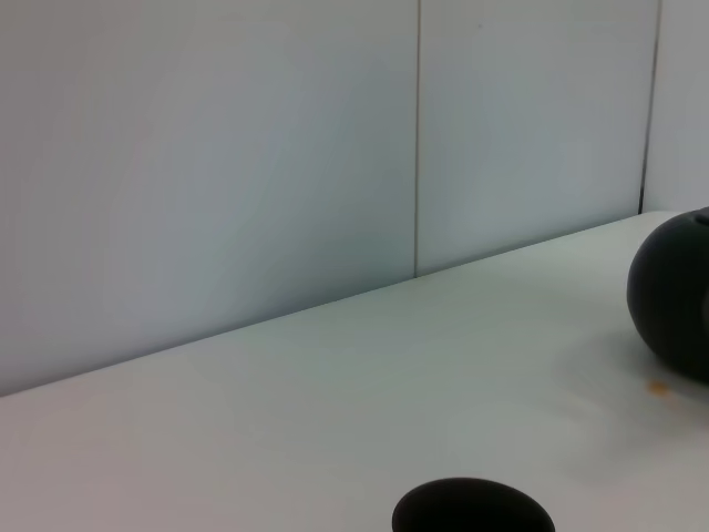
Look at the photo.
Of the spot at pixel (110,509) and the spot at pixel (108,348), which one is farther from the camera?

The spot at pixel (108,348).

Depth reading at the spot at pixel (559,225)?

29.6 in.

farther from camera: the spot at pixel (603,150) or the spot at pixel (471,202)?

The spot at pixel (603,150).

